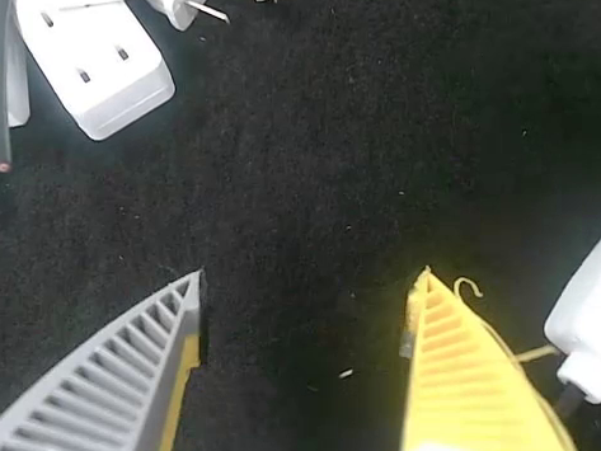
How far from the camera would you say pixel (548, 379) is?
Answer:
162 millimeters, roughly.
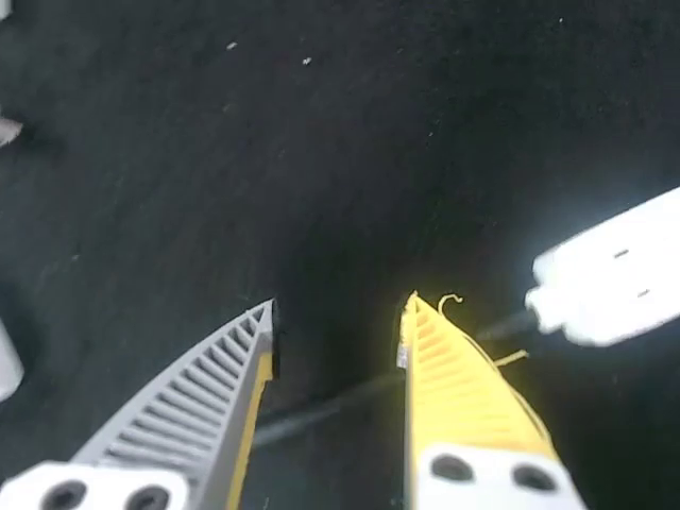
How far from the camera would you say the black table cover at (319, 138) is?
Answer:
155 millimeters, roughly.
